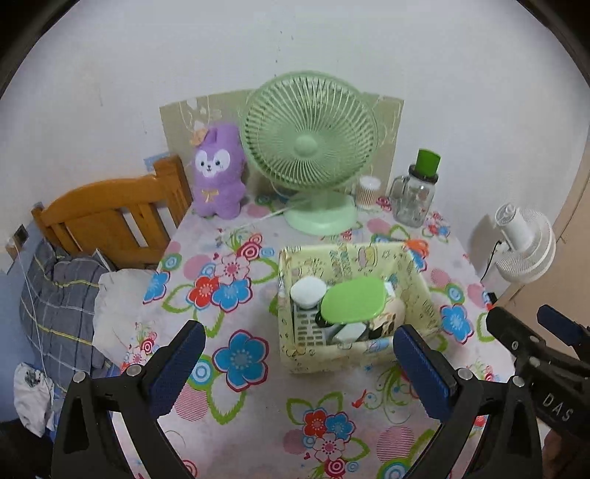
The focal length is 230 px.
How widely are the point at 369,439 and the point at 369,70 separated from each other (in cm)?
68.6

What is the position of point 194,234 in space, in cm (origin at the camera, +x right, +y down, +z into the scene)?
(-24.2, -5.4, 49.5)

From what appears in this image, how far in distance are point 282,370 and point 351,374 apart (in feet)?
0.327

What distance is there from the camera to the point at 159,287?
0.390m

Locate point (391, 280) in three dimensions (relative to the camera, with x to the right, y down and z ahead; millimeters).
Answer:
(159, 40, 362)

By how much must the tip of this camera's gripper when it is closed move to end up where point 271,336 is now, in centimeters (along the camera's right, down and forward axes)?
(-4.0, 8.6, 20.2)

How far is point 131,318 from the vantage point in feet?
1.297

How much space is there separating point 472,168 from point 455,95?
24.8cm

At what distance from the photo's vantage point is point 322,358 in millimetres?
221

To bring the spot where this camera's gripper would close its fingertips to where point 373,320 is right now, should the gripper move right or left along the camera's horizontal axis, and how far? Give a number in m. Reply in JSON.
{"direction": "right", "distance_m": 0.098}

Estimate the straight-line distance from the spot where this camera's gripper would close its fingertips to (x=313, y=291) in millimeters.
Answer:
205

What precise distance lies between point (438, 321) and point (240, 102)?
56.8 cm

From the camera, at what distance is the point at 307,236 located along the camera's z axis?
0.489 m

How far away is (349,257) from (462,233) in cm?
69.1

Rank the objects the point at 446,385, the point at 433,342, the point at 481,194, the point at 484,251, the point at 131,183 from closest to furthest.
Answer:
the point at 446,385 → the point at 433,342 → the point at 131,183 → the point at 481,194 → the point at 484,251

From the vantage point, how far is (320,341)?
298 millimetres

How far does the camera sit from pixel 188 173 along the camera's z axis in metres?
0.549

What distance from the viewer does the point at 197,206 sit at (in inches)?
20.28

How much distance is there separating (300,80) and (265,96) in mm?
56

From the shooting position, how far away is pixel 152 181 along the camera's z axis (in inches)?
20.18

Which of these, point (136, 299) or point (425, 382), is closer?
point (425, 382)

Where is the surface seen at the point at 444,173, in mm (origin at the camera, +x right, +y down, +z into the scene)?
(446, -256, 546)

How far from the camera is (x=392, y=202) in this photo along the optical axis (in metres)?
0.540

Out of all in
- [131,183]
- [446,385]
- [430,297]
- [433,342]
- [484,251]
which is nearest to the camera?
[446,385]

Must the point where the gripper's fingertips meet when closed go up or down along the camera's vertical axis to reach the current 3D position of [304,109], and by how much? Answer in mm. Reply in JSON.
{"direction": "up", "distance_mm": 239}

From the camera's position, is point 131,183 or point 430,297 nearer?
point 430,297

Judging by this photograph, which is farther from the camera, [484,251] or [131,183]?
[484,251]
